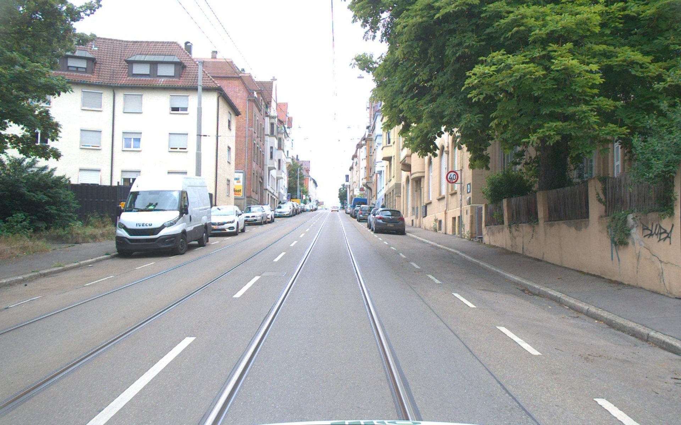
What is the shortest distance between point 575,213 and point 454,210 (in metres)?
13.6

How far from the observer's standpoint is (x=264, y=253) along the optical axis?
723 inches

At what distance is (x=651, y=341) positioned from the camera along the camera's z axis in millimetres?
7647

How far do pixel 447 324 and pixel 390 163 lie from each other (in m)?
52.5

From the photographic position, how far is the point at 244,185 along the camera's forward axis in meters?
63.2

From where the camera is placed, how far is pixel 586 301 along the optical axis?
990 centimetres

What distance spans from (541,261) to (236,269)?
8.24m

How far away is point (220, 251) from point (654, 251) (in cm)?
1266

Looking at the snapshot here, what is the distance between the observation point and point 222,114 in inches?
1827

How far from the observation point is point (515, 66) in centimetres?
1122

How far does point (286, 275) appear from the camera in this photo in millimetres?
12894

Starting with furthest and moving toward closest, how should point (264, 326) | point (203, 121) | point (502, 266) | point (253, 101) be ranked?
point (253, 101), point (203, 121), point (502, 266), point (264, 326)

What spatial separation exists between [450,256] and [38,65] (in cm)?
1307

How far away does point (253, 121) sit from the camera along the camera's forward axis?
213ft

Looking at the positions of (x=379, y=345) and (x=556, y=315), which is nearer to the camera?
(x=379, y=345)

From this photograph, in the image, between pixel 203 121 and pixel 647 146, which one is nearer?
pixel 647 146

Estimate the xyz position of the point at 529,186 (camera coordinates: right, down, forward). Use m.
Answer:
(6.36, -0.75, 19.85)

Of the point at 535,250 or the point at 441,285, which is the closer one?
the point at 441,285

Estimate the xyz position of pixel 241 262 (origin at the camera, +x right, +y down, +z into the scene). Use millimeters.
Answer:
(-2833, 1386, 15442)

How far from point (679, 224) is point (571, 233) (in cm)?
428

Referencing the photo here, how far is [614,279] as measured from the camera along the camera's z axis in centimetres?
1192

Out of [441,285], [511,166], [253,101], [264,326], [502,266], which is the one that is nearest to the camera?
[264,326]

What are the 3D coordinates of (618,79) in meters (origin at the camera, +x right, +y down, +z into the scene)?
(6.26, -2.84, 13.20)
